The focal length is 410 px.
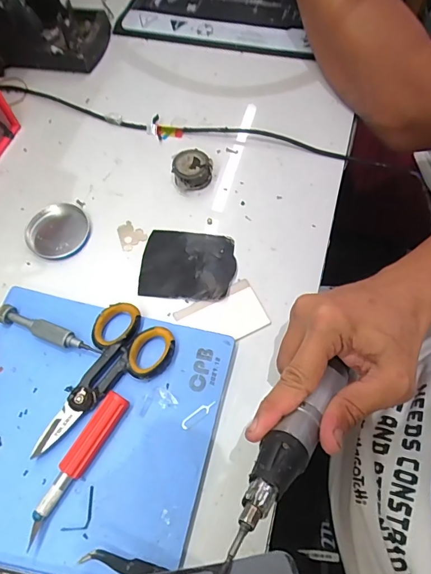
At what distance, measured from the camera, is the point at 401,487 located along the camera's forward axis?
0.29m

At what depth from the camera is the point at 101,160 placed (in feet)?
1.55

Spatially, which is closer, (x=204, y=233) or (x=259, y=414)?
(x=259, y=414)

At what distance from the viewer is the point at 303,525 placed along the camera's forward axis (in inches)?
15.64

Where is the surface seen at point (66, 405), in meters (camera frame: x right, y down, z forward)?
(-0.120, 0.096, 0.329)

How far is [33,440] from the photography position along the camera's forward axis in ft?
1.09

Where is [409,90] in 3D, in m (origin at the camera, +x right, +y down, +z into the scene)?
(0.197, -0.200, 0.413)

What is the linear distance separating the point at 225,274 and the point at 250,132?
0.610 ft

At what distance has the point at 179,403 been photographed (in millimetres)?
338

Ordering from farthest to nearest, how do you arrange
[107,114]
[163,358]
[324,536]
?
[107,114], [324,536], [163,358]

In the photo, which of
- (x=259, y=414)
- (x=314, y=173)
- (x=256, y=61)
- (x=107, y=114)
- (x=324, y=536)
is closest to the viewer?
(x=259, y=414)

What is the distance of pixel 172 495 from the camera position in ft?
1.02

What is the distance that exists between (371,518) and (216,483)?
122 mm

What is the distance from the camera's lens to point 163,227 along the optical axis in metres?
0.43

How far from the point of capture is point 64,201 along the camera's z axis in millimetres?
452

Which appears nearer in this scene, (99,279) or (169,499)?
(169,499)

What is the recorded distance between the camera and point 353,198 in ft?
2.63

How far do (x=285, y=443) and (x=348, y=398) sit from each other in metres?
0.06

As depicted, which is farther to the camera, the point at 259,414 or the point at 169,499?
the point at 169,499

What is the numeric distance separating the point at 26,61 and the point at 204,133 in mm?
275

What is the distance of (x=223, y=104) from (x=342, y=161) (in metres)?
0.17

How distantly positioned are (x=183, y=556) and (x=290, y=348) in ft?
0.56

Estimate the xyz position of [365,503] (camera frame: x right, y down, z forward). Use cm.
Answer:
(11.9, 17.2, 32.2)
